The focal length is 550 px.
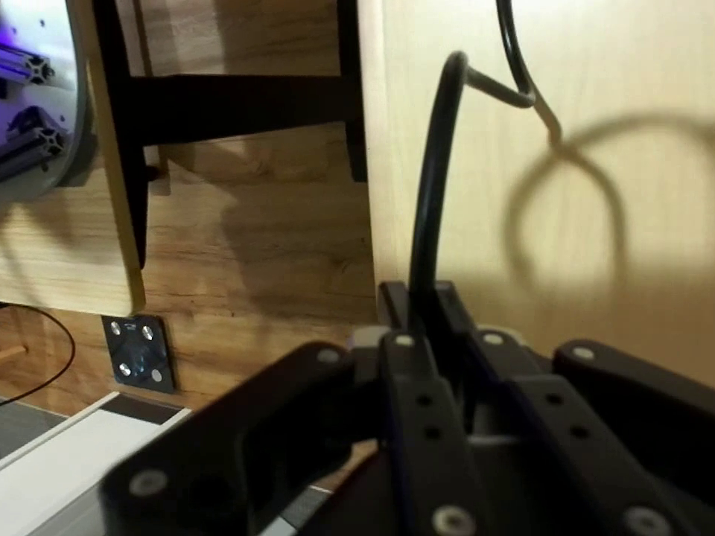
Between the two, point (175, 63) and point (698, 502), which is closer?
point (698, 502)

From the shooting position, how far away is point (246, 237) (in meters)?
1.501

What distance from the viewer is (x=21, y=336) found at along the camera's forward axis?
217.5cm

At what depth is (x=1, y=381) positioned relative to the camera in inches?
92.08

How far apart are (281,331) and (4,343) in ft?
4.854

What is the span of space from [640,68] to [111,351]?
1.919m

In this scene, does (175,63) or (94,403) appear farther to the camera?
(94,403)

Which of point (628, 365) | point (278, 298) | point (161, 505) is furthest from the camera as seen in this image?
point (278, 298)

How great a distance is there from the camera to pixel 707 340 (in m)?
0.360

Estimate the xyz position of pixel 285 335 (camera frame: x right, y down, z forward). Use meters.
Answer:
(-0.206, 0.192, 1.545)

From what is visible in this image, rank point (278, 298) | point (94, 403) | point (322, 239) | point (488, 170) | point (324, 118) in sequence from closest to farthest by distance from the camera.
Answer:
point (488, 170)
point (324, 118)
point (322, 239)
point (278, 298)
point (94, 403)

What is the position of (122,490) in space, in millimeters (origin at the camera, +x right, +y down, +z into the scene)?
(-35, 33, 80)

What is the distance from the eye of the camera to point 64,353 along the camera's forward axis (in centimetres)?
207.0

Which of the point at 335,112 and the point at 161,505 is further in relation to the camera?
the point at 335,112

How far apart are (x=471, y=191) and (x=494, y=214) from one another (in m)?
0.023

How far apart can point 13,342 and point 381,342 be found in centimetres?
255.2

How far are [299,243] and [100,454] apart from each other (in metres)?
0.911

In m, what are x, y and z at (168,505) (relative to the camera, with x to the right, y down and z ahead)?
(-0.028, 0.035, 0.079)

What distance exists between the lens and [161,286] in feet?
5.588

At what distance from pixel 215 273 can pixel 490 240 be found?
4.255 ft

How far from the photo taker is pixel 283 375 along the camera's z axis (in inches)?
4.41

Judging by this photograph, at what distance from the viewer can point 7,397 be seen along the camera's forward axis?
235.8 centimetres

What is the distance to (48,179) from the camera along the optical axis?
1.664ft
